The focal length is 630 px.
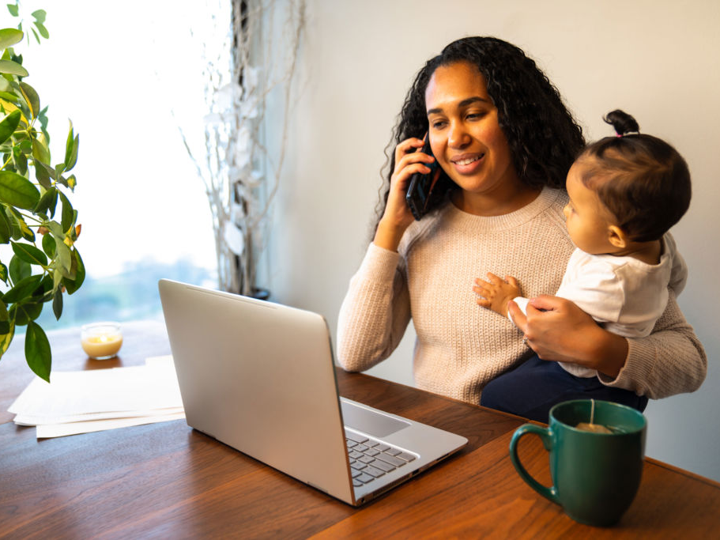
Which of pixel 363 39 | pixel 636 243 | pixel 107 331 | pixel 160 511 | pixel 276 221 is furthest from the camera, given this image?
pixel 276 221

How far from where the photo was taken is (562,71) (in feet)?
6.10

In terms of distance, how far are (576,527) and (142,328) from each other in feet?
4.13

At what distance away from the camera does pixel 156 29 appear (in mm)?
2611

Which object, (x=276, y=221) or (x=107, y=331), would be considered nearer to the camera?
(x=107, y=331)

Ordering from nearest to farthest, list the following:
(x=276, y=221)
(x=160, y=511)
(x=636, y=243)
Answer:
(x=160, y=511) → (x=636, y=243) → (x=276, y=221)

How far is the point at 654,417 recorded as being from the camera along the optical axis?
1.80 metres

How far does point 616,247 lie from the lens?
102cm

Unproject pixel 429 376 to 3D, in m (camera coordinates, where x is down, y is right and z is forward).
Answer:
(0.23, 0.15, 1.38)

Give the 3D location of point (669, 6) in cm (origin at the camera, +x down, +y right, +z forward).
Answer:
(-68, 80, 162)

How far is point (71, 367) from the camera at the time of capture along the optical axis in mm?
1316

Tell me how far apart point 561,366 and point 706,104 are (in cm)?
90

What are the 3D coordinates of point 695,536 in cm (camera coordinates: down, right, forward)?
(27, 34, 64)

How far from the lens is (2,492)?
79 cm

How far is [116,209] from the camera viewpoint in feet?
8.47

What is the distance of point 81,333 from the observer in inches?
56.6

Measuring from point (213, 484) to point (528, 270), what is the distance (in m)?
0.78

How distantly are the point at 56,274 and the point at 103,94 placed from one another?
197cm

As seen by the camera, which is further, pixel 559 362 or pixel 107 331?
pixel 107 331

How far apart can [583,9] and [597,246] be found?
41.3 inches

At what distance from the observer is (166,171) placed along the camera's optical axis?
2736 mm

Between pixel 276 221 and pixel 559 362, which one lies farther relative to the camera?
pixel 276 221

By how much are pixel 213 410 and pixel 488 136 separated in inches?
30.2
